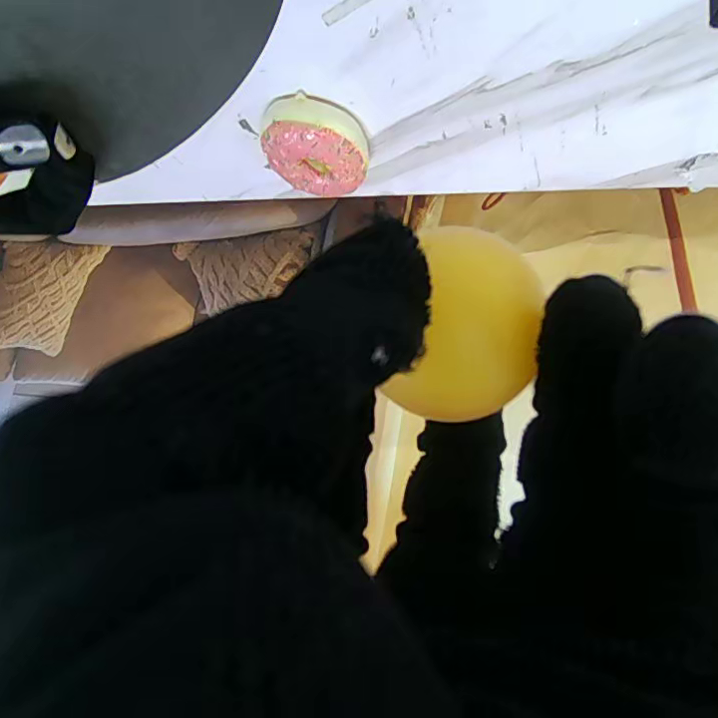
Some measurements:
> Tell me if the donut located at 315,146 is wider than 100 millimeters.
no
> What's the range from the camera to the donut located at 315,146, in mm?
397 millimeters
